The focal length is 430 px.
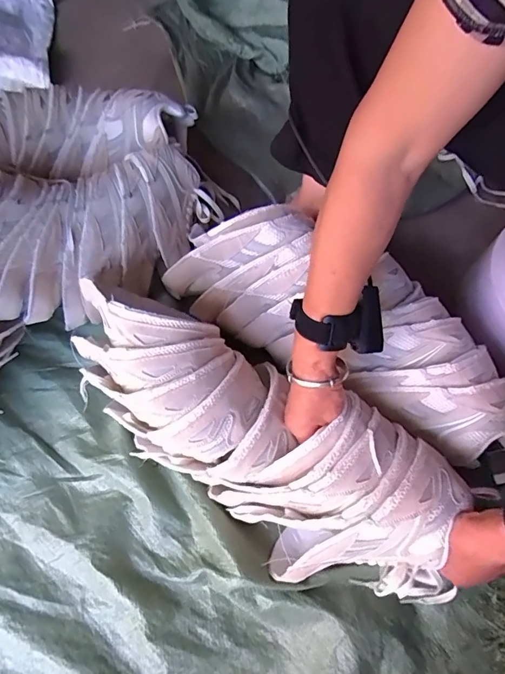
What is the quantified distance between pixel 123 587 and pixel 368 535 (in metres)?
0.30

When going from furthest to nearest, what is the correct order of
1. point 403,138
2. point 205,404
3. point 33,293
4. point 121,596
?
point 33,293, point 121,596, point 205,404, point 403,138

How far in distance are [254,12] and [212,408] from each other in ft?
2.95

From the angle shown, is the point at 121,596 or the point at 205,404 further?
the point at 121,596

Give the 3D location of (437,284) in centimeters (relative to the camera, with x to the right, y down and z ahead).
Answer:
(34.0, -9.7, 79.2)

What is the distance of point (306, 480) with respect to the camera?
0.43m

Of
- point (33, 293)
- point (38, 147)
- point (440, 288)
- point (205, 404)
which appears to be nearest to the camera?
point (205, 404)

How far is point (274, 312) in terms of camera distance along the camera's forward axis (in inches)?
21.18

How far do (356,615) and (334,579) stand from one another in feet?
0.13

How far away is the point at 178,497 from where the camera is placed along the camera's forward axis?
566 millimetres

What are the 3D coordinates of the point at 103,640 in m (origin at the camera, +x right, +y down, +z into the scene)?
(-0.177, 0.359, 0.509)

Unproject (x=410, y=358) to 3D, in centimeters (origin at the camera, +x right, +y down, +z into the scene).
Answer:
(18.6, 2.6, 50.5)

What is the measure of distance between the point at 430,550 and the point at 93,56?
128.1cm

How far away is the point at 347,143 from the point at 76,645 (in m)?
0.61

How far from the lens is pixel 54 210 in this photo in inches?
23.09

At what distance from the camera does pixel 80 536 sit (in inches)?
21.28

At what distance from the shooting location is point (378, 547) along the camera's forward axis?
1.418ft

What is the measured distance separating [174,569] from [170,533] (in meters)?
0.04

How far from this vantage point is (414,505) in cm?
41.3

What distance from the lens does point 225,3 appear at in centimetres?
96.7

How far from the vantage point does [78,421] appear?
0.61m

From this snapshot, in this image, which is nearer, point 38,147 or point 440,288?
point 38,147

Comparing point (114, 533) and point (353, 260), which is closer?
point (353, 260)
